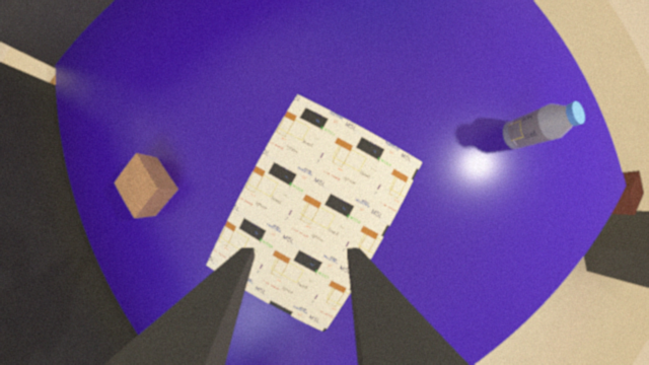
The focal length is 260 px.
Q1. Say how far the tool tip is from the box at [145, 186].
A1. 328 millimetres.

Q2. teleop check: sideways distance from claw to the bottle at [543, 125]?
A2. Right 313 millimetres.

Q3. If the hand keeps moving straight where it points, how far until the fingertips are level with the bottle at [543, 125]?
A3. 193 millimetres.

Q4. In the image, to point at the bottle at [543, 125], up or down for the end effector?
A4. Up.

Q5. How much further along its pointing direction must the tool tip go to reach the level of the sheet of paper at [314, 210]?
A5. 242 millimetres.

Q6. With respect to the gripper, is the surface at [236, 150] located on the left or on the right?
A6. Left.

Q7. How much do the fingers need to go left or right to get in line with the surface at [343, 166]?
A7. Right 36 millimetres.

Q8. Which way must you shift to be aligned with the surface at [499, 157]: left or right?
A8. Right.

